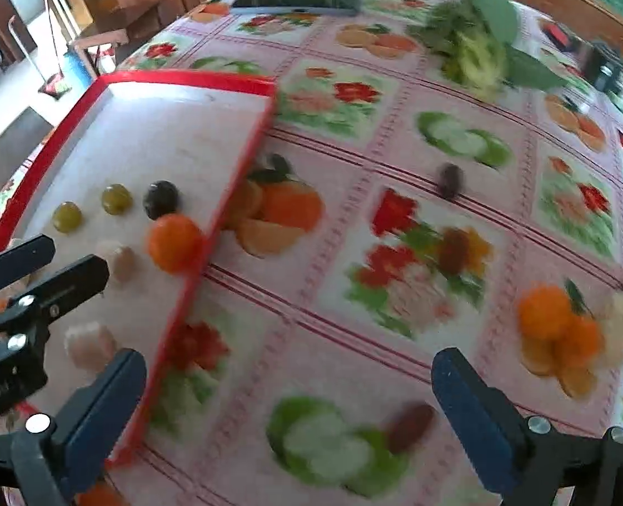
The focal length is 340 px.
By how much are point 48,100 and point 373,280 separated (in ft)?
7.83

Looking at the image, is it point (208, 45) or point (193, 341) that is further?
point (208, 45)

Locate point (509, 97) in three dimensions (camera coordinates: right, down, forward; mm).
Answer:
(202, -156, 278)

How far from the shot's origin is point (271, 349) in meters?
0.19

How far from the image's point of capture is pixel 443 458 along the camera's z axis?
16.0 centimetres

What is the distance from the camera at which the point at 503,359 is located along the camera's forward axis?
0.18 m

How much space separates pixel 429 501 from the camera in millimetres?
149

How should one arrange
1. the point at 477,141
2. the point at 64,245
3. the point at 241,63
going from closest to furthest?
1. the point at 64,245
2. the point at 477,141
3. the point at 241,63

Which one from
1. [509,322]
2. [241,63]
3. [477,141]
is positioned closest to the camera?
[509,322]

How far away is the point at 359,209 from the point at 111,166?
20.9 cm

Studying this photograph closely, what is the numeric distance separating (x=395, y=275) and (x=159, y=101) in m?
0.26

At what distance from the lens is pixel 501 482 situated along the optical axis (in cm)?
6.0

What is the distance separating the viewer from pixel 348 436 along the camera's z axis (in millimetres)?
169

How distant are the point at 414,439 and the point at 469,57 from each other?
319 mm

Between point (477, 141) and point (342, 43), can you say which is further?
point (342, 43)

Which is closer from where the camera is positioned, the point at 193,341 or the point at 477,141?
the point at 193,341

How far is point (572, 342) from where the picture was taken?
16.0 centimetres

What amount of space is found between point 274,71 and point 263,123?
0.363 ft

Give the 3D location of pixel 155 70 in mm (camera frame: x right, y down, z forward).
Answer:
(-143, -172, 264)

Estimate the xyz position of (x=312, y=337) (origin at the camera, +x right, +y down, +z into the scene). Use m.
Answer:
(0.001, 0.049, 0.194)

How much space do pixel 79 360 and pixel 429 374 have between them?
0.685 ft

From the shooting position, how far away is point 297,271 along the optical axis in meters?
0.21

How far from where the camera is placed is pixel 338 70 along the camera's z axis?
0.30 meters
